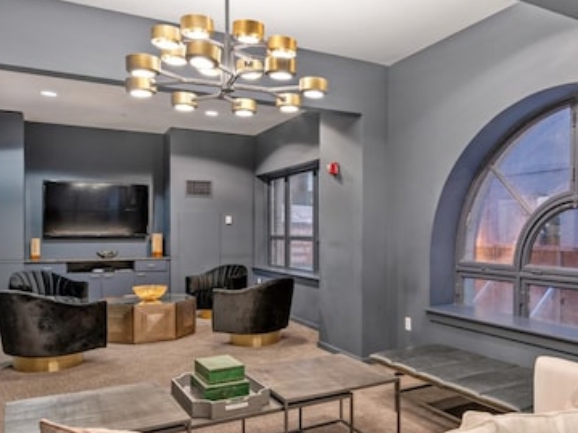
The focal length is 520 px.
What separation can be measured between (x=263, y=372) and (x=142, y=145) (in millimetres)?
6759

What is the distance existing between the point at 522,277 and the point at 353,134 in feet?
7.00

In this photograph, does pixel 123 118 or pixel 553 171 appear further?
pixel 123 118

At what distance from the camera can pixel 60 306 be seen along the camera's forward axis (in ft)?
16.3

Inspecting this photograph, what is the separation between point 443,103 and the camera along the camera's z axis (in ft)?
13.9

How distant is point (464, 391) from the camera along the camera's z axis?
2.83m

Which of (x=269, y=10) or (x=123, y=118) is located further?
(x=123, y=118)

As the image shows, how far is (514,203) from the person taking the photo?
154 inches

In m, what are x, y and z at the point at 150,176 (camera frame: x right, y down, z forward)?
(-2.23, -0.67, 9.05)

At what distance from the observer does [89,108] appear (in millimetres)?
7336

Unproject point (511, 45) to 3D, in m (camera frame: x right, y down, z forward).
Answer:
(1.61, -1.23, 3.56)

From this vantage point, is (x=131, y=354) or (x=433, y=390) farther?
(x=131, y=354)

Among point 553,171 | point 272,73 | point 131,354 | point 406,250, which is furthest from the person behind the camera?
point 131,354

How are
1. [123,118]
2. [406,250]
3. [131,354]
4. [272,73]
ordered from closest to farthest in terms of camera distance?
[272,73]
[406,250]
[131,354]
[123,118]

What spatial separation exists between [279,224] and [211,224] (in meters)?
1.12

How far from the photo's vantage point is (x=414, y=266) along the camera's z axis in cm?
455

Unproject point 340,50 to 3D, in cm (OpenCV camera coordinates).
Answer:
(47, -147, 460)

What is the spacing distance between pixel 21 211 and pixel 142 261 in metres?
1.70

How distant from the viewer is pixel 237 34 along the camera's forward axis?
9.13 feet

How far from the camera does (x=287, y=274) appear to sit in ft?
24.7

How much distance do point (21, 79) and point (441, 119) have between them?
14.7ft

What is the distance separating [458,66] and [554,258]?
1704 millimetres

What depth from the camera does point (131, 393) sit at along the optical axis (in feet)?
8.93
